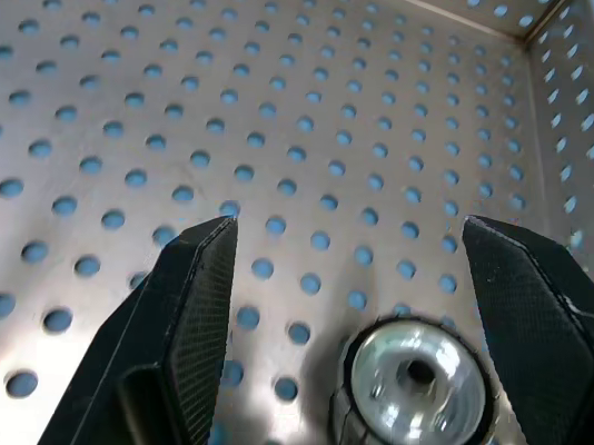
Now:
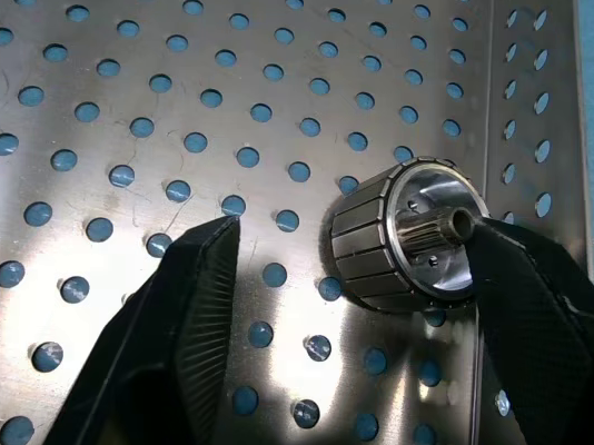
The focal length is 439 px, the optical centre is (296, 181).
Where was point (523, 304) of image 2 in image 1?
on the gripper
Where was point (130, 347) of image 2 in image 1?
on the gripper
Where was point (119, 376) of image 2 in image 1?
on the gripper
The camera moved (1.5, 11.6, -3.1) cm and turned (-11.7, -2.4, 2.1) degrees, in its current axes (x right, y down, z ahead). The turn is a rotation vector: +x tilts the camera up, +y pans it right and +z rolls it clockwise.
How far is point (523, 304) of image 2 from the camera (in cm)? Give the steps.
Match in image 1: it moves with the camera, so can't triangulate
Depth ≈ 7.5 cm
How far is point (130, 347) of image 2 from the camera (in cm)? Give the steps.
Match in image 1: it moves with the camera, so can't triangulate
Depth ≈ 6.3 cm
